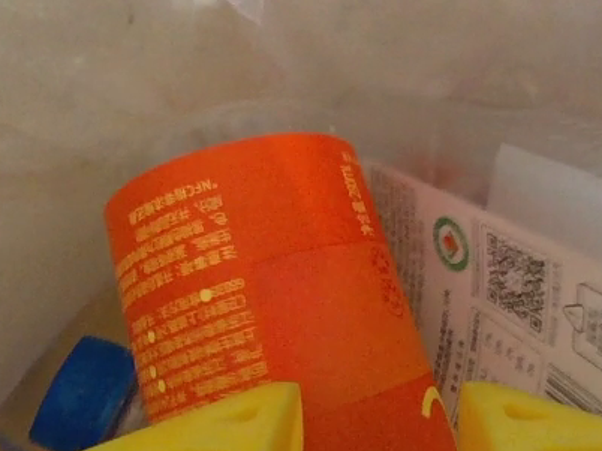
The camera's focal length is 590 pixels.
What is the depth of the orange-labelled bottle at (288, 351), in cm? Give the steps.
Physical size ≈ 5.2 cm
Edges: (143, 401), (408, 312)
Size in the image = √((408 - 143)² + (401 - 312)²) = 280 px
Distance from the camera = focal length · physical size / size in the image = 590 · 5.2 / 280 = 11.0 cm
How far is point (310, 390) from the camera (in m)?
0.098
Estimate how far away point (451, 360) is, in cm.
12.8
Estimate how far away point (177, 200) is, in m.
0.109
